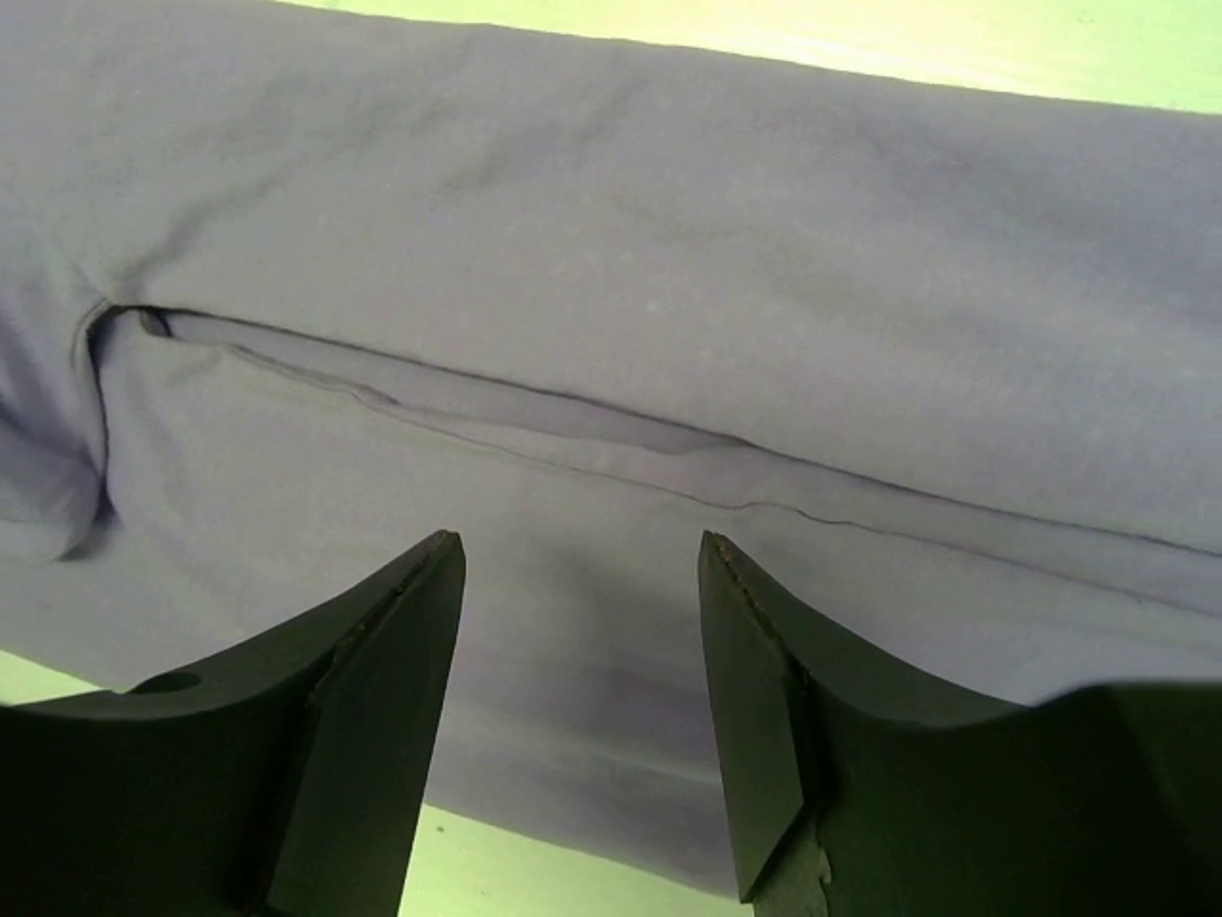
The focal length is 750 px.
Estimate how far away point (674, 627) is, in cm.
20.7
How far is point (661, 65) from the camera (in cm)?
18.5
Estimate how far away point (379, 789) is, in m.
0.10
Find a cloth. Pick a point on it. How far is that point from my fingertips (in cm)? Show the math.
Where the fingertips would meet: pixel (579, 553), depth ≈ 14.9 cm
Cloth: pixel (579, 304), depth ≈ 20.0 cm
Ahead = object depth - fingertip depth = 20.0 - 14.9 = 5.1 cm
Right of the fingertips ≈ -0.2 cm
Down from the fingertips ≈ -6.1 cm
Distance = √(ahead² + right² + down²) = √(5.1² + (-0.2)² + (-6.1)²) = 8.0 cm
